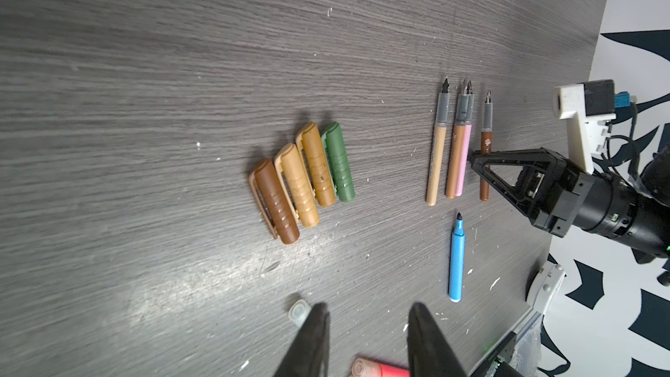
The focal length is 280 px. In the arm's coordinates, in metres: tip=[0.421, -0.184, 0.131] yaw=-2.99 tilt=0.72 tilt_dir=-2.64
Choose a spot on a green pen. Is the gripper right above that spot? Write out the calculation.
Green pen: at (333, 134)
Where the gripper would land: (247, 209)
Gap right in the picture ~ 0.057 m
Gap up in the picture ~ 0.043 m
Picture right, in the arm's axes = (cos(yaw), sin(yaw)) = (cos(-2.99), sin(-2.99)) = (-0.989, -0.151)
Picture up, in the arm's axes = (-sin(yaw), cos(yaw)) = (0.151, -0.989)
Move = gap right * picture right + gap up * picture up = 0.057 * (-0.989, -0.151) + 0.043 * (0.151, -0.989) = (-0.050, -0.051) m
Target = tip + move = (0.421, -0.184) + (-0.050, -0.051) = (0.371, -0.235) m
Distance to move = sqrt((-0.050)**2 + (-0.051)**2) = 0.071 m
Lined up (within 0.02 m)? 0.071 >= 0.02, so no
